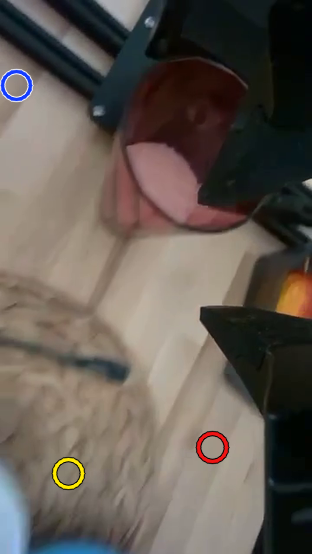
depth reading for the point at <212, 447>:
32.6 centimetres
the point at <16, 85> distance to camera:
24.7 centimetres
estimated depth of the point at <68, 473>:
26.2 centimetres
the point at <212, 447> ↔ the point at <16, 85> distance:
42.2 centimetres
